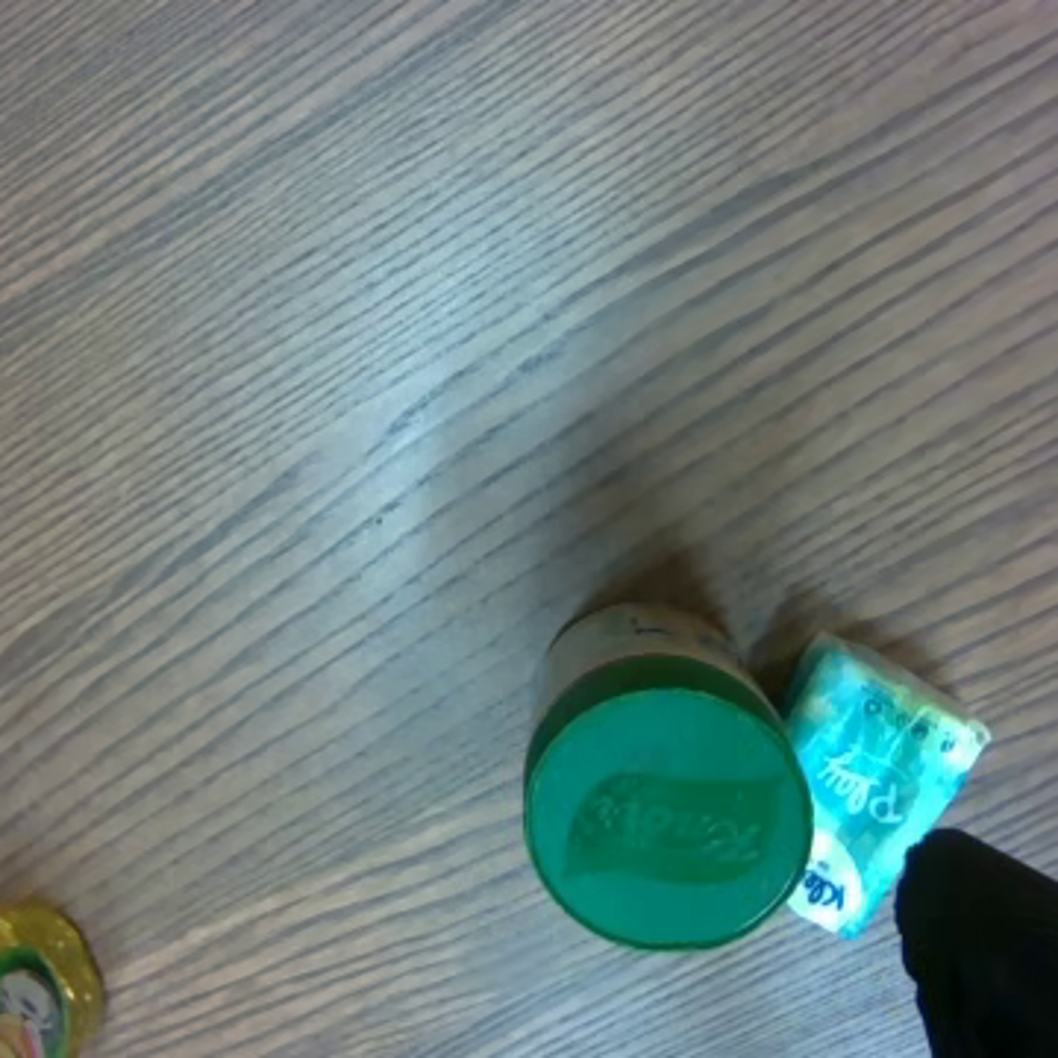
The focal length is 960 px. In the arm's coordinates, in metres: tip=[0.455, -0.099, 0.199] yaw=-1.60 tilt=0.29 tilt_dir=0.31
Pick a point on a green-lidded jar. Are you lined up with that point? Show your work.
Green-lidded jar: pixel (668, 789)
Where the gripper would land: (514, 536)
Gap right in the picture ≈ 0.038 m
Gap up in the picture ≈ -0.043 m
Picture right, in the arm's axes = (cos(yaw), sin(yaw)) = (cos(-1.60), sin(-1.60)) = (-0.029, -1.000)
Picture up, in the arm's axes = (-sin(yaw), cos(yaw)) = (1.000, -0.029)
Move = gap right × picture right + gap up × picture up = 0.038 × (-0.029, -1.000) + (-0.043) × (1.000, -0.029) = (-0.044, -0.037) m
New position = tip + move = (0.455, -0.099) + (-0.044, -0.037) = (0.411, -0.136) m
Distance to move = √((-0.044)² + (-0.037)²) = 0.057 m
Lined up (within 0.02 m)? 0.057 ≥ 0.02, so no
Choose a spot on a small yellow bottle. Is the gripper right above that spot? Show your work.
Small yellow bottle: pixel (22, 985)
Where the gripper would land: (514, 536)
Gap right in the picture ≈ -0.159 m
Gap up in the picture ≈ -0.151 m
Picture right, in the arm's axes = (cos(yaw), sin(yaw)) = (cos(-1.60), sin(-1.60)) = (-0.029, -1.000)
Picture up, in the arm's axes = (-sin(yaw), cos(yaw)) = (1.000, -0.029)
Move = gap right × picture right + gap up × picture up = -0.159 × (-0.029, -1.000) + (-0.151) × (1.000, -0.029) = (-0.146, 0.163) m
New position = tip + move = (0.455, -0.099) + (-0.146, 0.163) = (0.309, 0.064) m
Distance to move = √((-0.146)² + 0.163²) = 0.219 m
Lined up (within 0.02 m)? 0.219 ≥ 0.02, so no
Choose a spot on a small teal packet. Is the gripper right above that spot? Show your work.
Small teal packet: pixel (889, 745)
Where the gripper would land: (514, 536)
Gap right in the picture ≈ 0.107 m
Gap up in the picture ≈ -0.052 m
Picture right, in the arm's axes = (cos(yaw), sin(yaw)) = (cos(-1.60), sin(-1.60)) = (-0.029, -1.000)
Picture up, in the arm's axes = (-sin(yaw), cos(yaw)) = (1.000, -0.029)
Move = gap right × picture right + gap up × picture up = 0.107 × (-0.029, -1.000) + (-0.052) × (1.000, -0.029) = (-0.055, -0.105) m
New position = tip + move = (0.455, -0.099) + (-0.055, -0.105) = (0.400, -0.204) m
Distance to move = √((-0.055)² + (-0.105)²) = 0.119 m
Lined up (within 0.02 m)? 0.119 ≥ 0.02, so no
